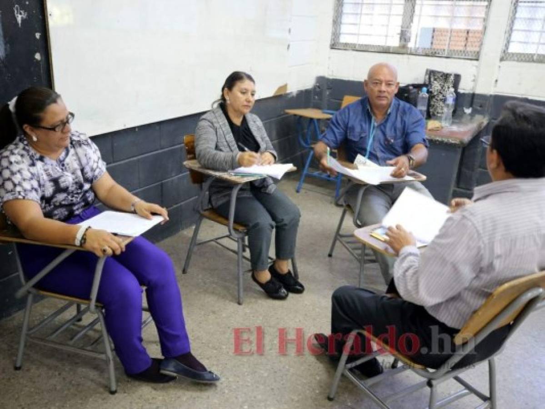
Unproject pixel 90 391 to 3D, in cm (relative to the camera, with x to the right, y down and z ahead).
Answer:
(-69, 71, 184)

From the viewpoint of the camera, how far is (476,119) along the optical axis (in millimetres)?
3885

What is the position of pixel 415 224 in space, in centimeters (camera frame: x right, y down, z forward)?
(52, 7, 177)

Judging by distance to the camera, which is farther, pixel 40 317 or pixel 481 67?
pixel 481 67

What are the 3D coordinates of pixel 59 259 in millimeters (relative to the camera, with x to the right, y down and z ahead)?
(-729, 188, 1649)

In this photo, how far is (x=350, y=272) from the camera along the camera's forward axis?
292 cm

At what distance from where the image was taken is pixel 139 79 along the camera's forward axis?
8.57 ft

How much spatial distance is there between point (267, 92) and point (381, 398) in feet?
8.82

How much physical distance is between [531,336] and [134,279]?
6.31 ft

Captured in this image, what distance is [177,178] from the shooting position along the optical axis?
3.14m

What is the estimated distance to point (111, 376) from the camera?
1815 mm

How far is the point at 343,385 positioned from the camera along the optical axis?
6.42ft

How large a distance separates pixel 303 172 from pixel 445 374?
298 centimetres

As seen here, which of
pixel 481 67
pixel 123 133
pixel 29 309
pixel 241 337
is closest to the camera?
pixel 29 309

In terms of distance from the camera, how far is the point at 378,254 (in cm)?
239

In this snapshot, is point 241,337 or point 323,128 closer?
point 241,337

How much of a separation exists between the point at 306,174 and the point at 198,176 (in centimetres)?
199

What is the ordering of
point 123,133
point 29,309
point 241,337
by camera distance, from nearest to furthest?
1. point 29,309
2. point 241,337
3. point 123,133

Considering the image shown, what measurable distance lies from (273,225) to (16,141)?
4.07 feet

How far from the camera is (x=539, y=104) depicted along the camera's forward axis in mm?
3756

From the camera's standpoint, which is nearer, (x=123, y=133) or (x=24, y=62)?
(x=24, y=62)

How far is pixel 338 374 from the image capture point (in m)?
1.82

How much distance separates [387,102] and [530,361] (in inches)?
58.9
